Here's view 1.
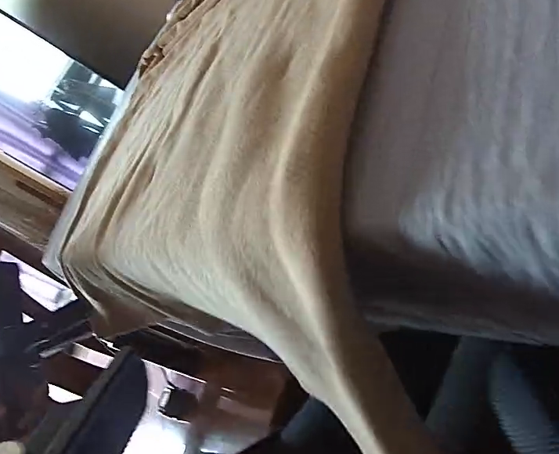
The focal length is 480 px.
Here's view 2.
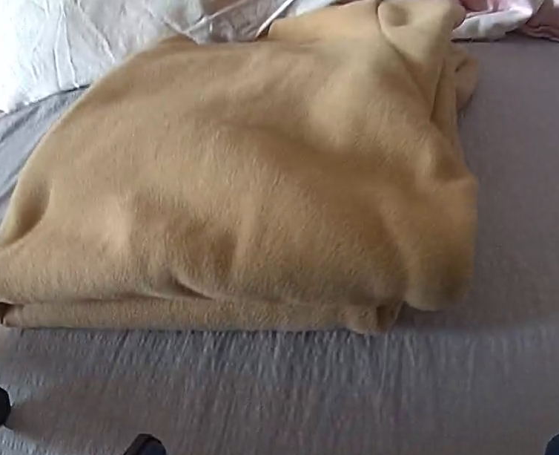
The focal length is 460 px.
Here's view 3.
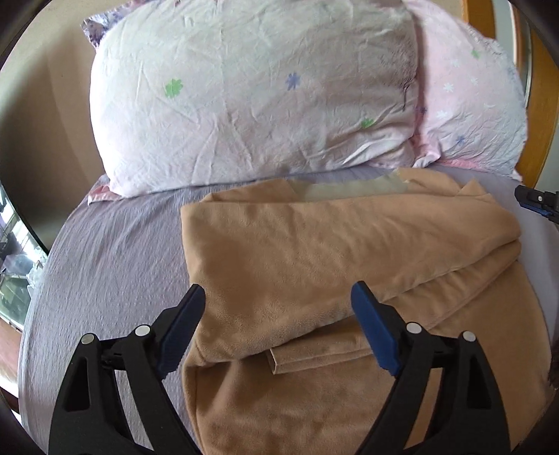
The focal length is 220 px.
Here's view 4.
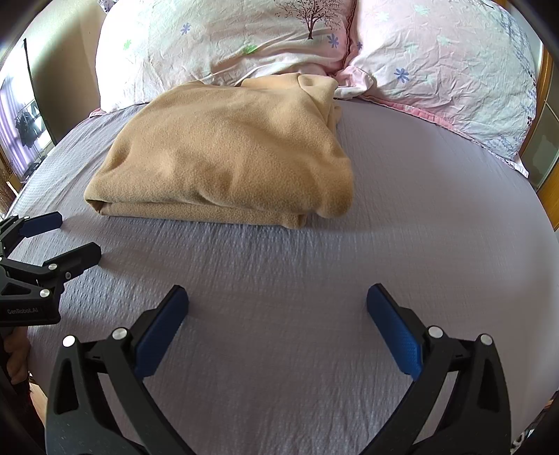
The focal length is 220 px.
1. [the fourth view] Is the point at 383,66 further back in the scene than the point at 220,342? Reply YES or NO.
YES
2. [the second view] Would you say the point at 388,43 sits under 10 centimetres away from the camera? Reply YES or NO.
NO
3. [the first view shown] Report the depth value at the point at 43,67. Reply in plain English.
Roughly 115.8 centimetres.
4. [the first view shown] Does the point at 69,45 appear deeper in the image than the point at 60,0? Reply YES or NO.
YES
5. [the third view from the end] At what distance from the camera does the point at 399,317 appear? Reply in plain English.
15.2 centimetres, roughly.
